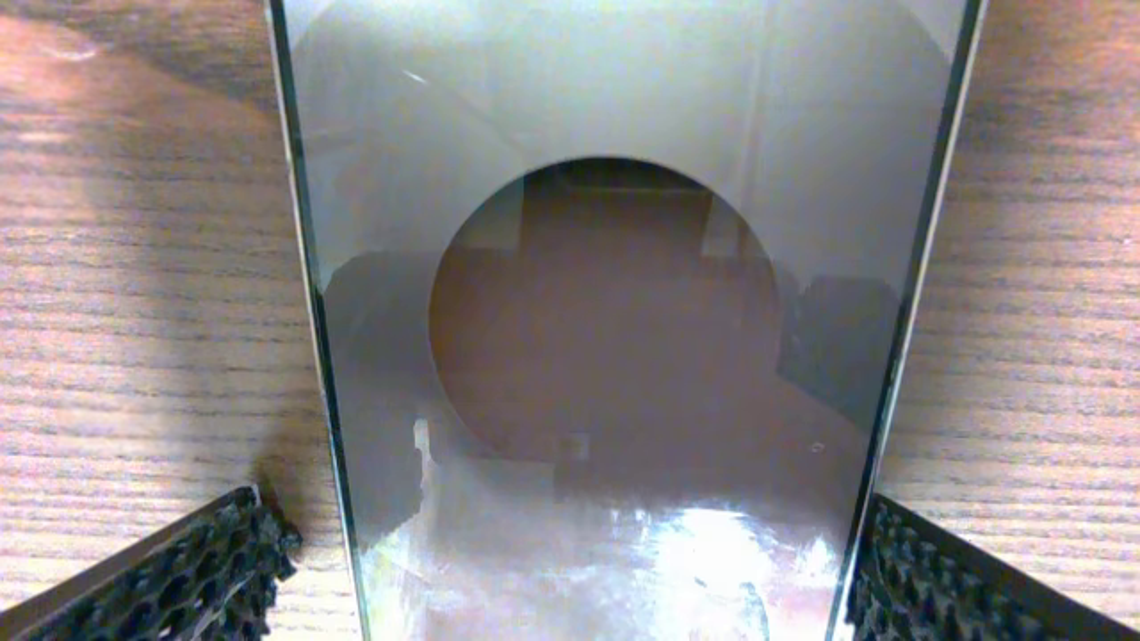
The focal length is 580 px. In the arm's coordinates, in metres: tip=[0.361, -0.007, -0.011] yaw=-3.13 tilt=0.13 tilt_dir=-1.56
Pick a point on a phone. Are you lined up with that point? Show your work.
Phone: at (618, 184)
Spot straight below the gripper: (568, 525)
Gap right in the image ≈ 0.006 m
Gap up in the image ≈ 0.056 m
Image right, in the arm's axes = (cos(yaw), sin(yaw)) = (cos(-3.13), sin(-3.13)) = (-1.000, -0.012)
Image up, in the arm's axes = (-sin(yaw), cos(yaw)) = (0.012, -1.000)
Move = gap right * image right + gap up * image up = 0.006 * (-1.000, -0.012) + 0.056 * (0.012, -1.000) = (-0.005, -0.056) m
New position = tip + move = (0.361, -0.007) + (-0.005, -0.056) = (0.356, -0.063) m
Length of the move = sqrt((-0.005)^2 + (-0.056)^2) = 0.056 m
Lined up (within 0.02 m)? 0.056 >= 0.02, so no
